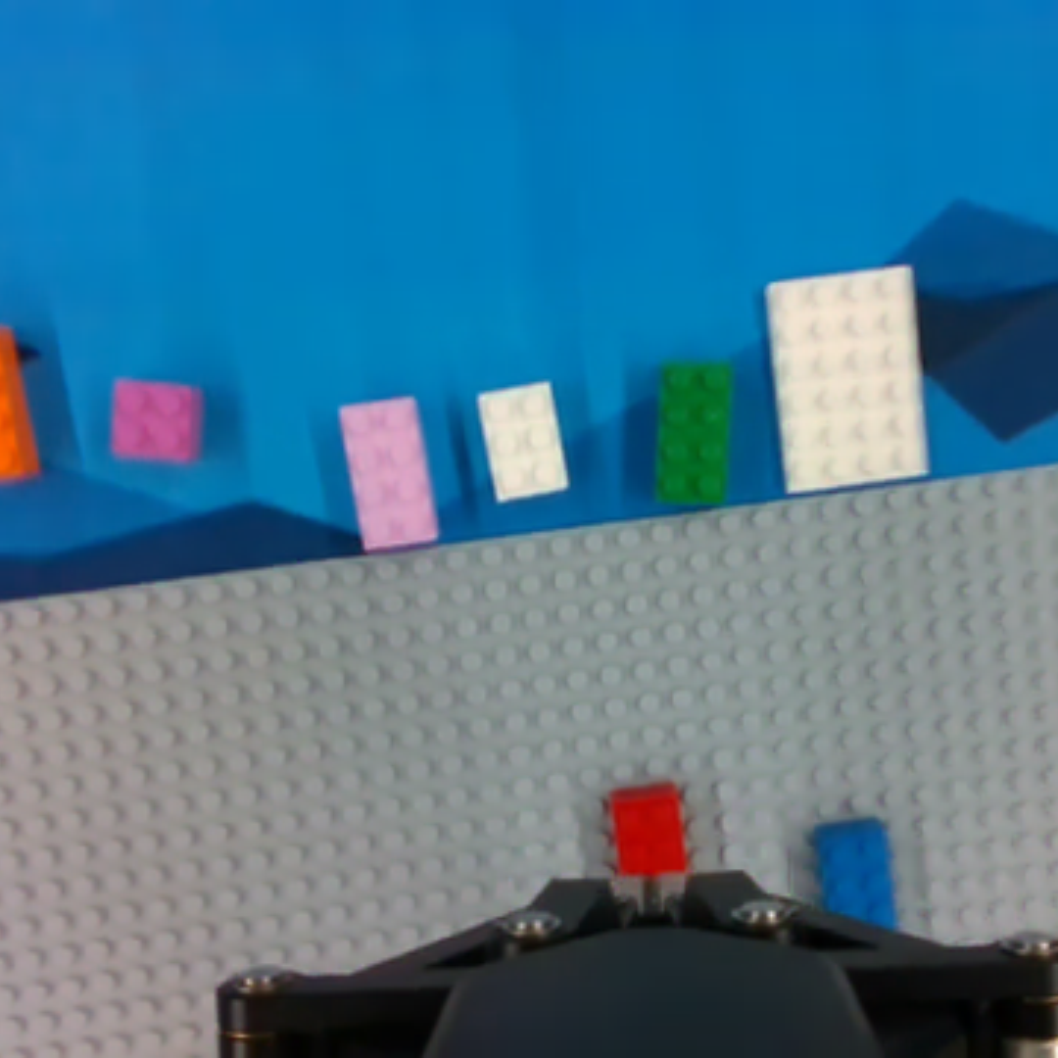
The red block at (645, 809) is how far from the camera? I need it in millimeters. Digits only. 311
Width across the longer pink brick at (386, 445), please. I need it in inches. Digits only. 0.7
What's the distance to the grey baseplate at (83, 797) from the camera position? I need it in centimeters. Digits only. 31.3
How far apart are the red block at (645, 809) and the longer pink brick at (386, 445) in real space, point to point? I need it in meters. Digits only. 0.103
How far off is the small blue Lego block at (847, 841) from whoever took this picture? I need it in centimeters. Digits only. 31.3
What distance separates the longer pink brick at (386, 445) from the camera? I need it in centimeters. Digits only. 29.7
